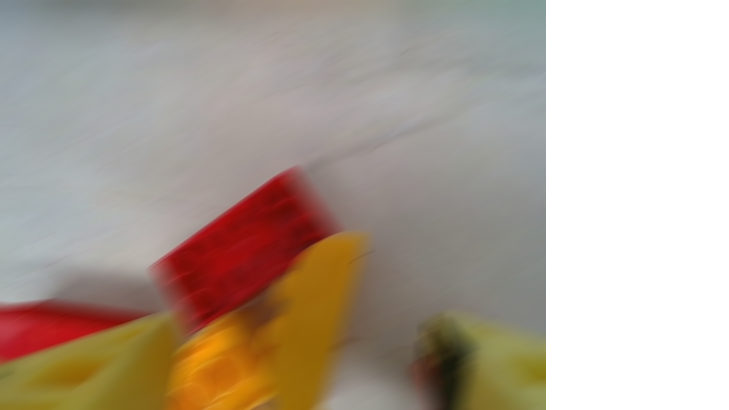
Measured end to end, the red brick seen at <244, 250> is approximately 6 cm.
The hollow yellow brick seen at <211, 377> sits 13 cm from the camera.
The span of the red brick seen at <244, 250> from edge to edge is 3 cm.
